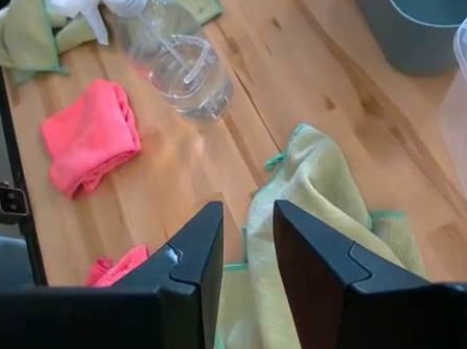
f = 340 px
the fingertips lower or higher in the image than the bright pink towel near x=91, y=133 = lower
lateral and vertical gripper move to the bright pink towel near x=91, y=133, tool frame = left by 198 mm, down by 75 mm
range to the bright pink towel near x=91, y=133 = 474 mm
